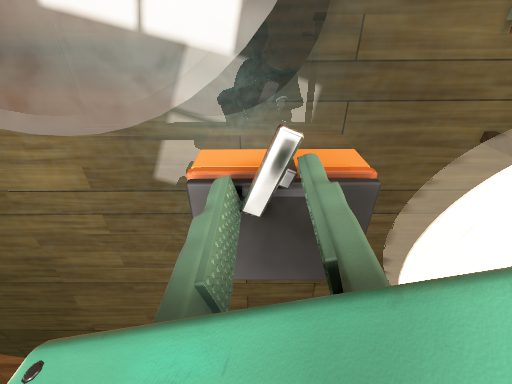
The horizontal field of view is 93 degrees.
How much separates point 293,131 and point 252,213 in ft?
0.161

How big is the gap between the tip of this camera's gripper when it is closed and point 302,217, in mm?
40

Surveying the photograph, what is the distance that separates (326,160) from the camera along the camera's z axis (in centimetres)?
17.3

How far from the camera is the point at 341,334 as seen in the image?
0.039m

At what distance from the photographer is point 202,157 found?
0.179 m

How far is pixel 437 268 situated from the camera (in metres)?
0.250

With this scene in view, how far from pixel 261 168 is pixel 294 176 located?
0.75 inches

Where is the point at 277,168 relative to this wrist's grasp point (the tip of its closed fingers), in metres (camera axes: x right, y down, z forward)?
(0.003, 0.000, -0.028)

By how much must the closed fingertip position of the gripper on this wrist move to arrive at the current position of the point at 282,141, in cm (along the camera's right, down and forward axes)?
(0.5, -1.1, -3.6)

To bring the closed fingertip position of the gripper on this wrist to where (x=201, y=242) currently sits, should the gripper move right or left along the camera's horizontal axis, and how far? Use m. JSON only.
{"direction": "left", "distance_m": 0.027}

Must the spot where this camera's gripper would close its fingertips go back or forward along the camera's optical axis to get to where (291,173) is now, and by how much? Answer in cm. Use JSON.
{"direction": "back", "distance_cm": 2.1}

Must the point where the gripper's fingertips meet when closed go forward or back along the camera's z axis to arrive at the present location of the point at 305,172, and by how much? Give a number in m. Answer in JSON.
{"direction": "back", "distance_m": 0.035}

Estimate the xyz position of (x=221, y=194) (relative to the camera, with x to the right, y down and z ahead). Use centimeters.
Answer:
(-1.7, 0.1, 11.8)

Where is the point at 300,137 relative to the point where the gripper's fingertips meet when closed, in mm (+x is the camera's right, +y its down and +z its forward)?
(13, -13, -37)

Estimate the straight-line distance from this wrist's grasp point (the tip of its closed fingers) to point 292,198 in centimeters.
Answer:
2.3

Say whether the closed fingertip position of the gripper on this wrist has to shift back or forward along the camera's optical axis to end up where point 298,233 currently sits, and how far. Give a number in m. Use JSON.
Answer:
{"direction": "forward", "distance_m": 0.021}

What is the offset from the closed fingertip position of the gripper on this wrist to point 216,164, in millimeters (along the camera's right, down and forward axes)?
(-35, -7, 23)

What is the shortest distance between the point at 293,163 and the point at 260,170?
24 mm

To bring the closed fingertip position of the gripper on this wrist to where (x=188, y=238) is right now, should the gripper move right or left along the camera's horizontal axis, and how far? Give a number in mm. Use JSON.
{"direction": "left", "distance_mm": 34}

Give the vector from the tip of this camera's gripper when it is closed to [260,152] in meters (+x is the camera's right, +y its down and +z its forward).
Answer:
(-0.003, -0.019, 0.041)
